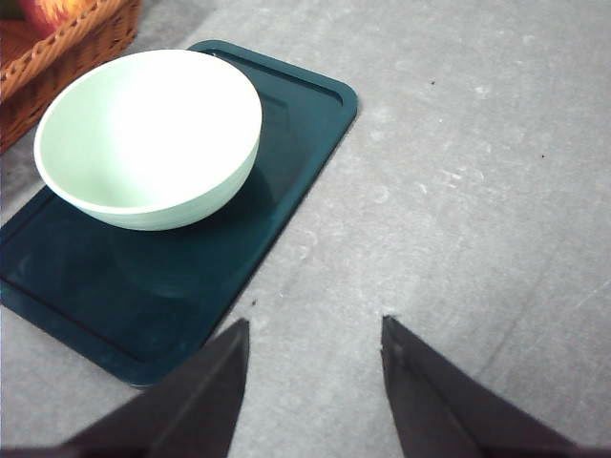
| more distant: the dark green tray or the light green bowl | light green bowl |
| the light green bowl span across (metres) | 0.126 |
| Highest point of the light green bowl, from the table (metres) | 0.063 |
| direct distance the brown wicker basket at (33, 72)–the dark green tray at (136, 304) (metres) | 0.171 |
